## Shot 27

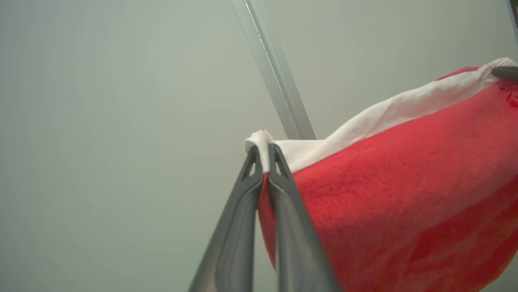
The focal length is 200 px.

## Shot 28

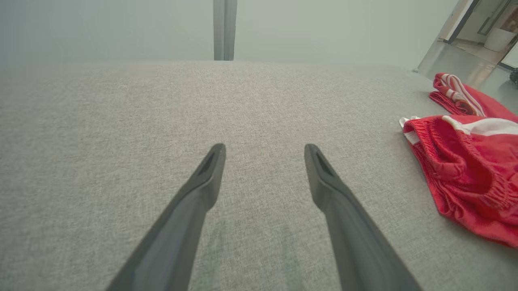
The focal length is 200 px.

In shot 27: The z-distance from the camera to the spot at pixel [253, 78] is 0.470 m.
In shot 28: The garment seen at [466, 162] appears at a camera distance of 0.183 m.
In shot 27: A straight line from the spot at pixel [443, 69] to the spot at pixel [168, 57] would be 0.788 m long.
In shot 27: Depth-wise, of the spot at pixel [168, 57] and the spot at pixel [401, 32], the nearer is the spot at pixel [168, 57].
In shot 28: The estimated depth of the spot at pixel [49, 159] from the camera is 0.155 m.
